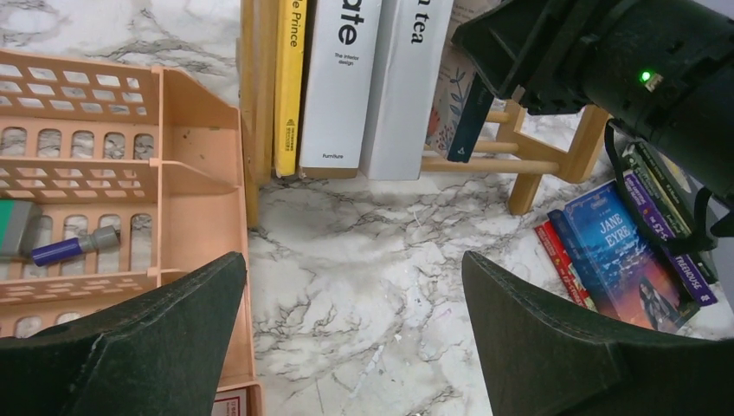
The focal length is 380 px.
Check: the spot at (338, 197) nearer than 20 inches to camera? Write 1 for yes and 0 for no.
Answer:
1
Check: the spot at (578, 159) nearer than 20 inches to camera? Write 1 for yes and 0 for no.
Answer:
1
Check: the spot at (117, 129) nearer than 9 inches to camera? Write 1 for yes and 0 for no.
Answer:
0
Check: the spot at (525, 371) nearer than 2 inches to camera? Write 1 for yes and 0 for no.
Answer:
0
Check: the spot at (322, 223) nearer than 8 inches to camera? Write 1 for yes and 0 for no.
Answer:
0
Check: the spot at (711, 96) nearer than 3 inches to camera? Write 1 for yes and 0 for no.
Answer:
0
